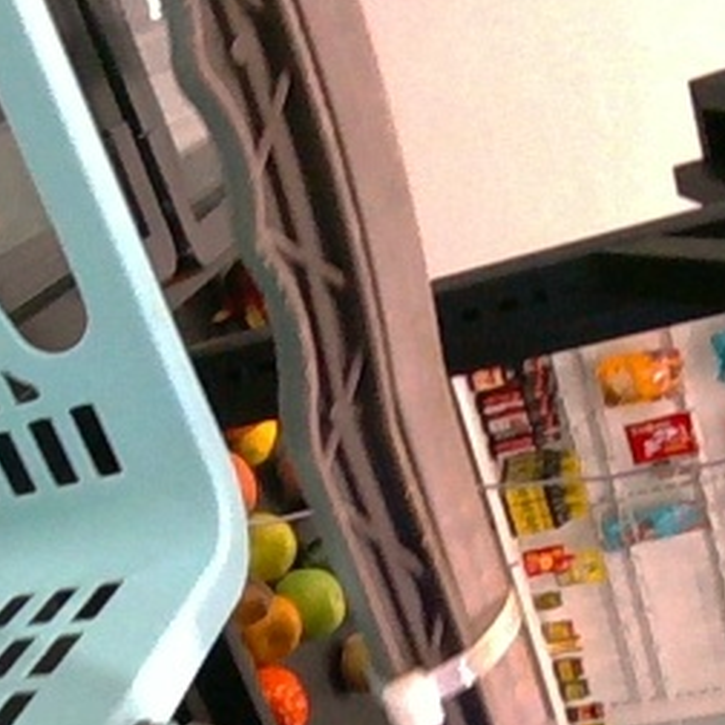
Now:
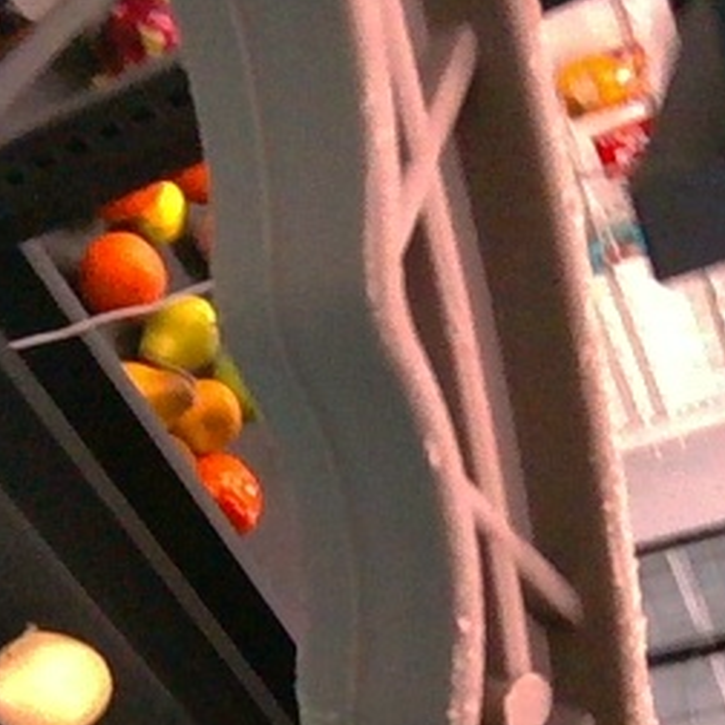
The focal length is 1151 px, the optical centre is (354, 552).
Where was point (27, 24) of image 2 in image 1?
[198, 267]
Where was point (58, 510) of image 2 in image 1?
hidden
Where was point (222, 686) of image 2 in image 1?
out of view
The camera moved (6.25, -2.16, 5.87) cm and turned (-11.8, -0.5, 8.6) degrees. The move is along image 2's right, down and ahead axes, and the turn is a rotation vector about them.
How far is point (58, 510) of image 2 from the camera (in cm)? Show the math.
Same point in image 1: hidden, so can't triangulate
Estimated depth: about 85.2 cm
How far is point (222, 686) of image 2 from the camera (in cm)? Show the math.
Same point in image 1: out of view, so can't triangulate
Estimated depth: about 98.0 cm
